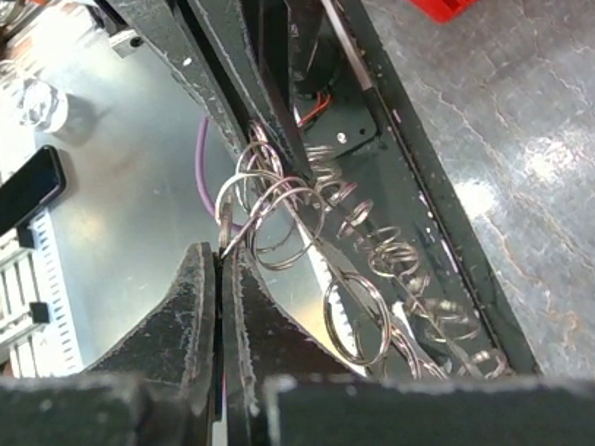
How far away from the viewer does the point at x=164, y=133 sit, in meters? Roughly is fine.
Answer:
0.76 meters
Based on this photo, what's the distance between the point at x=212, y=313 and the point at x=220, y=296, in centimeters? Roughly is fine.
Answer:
1 centimeter
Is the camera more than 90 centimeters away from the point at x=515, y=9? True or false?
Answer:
false
